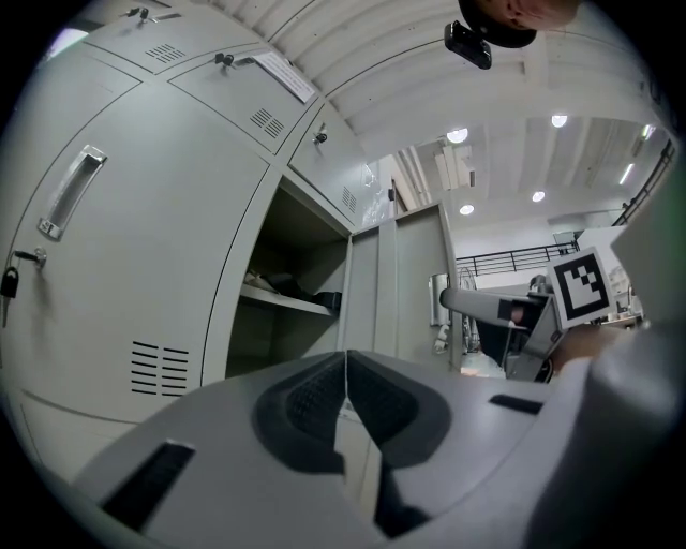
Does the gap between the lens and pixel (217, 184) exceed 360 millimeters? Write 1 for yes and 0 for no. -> 0
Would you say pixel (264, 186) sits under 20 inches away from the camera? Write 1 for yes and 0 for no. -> 1
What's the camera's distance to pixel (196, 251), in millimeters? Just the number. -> 156
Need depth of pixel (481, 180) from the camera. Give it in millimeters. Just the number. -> 3293
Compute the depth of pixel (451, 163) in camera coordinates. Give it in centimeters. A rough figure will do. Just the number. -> 337
